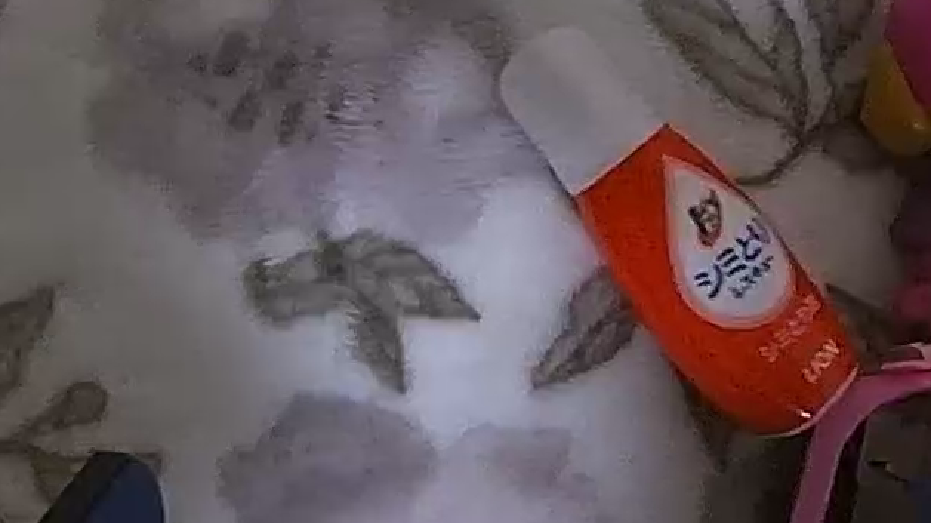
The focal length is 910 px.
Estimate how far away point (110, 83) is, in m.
0.14
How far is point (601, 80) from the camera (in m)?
0.14
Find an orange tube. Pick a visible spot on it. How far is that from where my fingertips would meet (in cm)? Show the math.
Where the fingertips would meet: at (530, 430), depth ~ 13.1 cm
Orange tube: at (709, 276), depth ~ 13.6 cm
Ahead = object depth - fingertip depth = 13.6 - 13.1 = 0.5 cm
Right of the fingertips ~ 2.7 cm
Down from the fingertips ~ -2.2 cm
Total distance = sqrt(ahead**2 + right**2 + down**2) = sqrt(0.5**2 + 2.7**2 + (-2.2)**2) = 3.5 cm
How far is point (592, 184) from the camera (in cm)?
13.9
